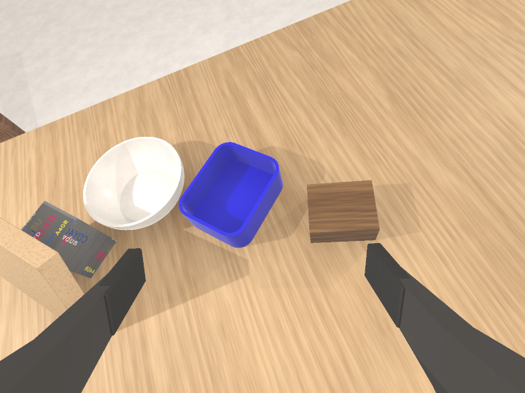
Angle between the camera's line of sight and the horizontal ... 61 deg
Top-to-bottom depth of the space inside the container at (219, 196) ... 1.2 in
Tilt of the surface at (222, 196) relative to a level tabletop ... 0 deg
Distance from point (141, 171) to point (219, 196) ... 4.2 in
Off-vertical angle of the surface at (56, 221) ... 90 deg
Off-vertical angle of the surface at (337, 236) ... 0 deg
